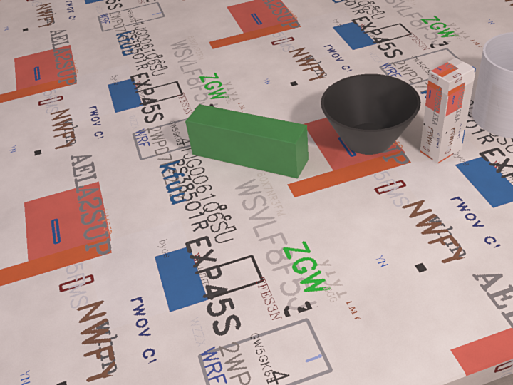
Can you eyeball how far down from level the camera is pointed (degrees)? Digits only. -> 43
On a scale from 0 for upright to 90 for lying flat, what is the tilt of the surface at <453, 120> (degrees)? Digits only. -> 0
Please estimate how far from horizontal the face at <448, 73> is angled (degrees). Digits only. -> 0
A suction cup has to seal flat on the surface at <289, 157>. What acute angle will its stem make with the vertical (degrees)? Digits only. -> 90
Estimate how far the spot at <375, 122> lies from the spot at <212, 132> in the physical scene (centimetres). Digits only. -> 19.3
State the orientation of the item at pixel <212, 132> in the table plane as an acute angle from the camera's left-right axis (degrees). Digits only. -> 24
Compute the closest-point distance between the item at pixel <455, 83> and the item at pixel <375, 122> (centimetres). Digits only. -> 0.7
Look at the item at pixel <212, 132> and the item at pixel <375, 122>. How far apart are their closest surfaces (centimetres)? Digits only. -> 2.3
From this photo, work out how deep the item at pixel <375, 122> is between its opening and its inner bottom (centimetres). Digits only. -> 5.0
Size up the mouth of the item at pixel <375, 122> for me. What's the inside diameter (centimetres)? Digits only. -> 10.0
